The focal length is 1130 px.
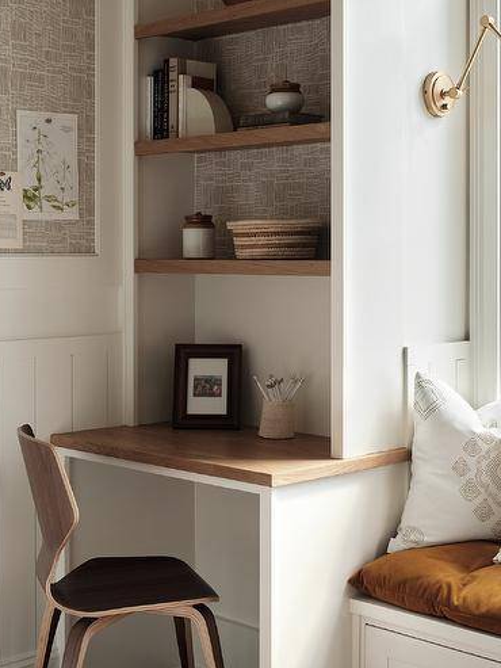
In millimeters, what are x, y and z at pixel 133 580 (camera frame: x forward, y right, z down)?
(2811, -292, 613)

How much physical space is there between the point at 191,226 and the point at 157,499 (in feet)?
2.74

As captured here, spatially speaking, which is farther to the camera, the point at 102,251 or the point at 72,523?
the point at 102,251

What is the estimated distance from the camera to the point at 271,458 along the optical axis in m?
2.81

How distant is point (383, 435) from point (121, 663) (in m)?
1.11

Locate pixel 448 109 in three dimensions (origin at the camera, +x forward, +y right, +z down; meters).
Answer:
(3.05, 0.54, -0.61)

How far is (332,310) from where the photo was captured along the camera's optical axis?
281 centimetres

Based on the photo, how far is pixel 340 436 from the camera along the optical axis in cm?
281

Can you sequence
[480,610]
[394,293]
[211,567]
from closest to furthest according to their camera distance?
[480,610] → [394,293] → [211,567]

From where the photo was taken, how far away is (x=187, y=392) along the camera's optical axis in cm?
333

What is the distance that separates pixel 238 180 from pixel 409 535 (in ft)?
3.94

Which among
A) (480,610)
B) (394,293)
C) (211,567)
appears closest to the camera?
(480,610)

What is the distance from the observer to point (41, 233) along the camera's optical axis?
3159 millimetres

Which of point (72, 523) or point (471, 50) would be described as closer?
point (72, 523)

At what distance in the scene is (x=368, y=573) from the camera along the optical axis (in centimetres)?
278

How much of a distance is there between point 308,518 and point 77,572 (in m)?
0.64

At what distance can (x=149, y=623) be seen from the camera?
3440 millimetres

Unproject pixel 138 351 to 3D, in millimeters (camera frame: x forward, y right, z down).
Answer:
(3372, -334, 53)

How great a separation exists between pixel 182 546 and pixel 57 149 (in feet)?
4.18

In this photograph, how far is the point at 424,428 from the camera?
2.91 metres

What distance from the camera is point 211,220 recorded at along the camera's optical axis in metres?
3.39

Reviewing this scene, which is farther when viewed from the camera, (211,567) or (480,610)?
(211,567)

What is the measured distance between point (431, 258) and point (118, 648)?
4.82 ft
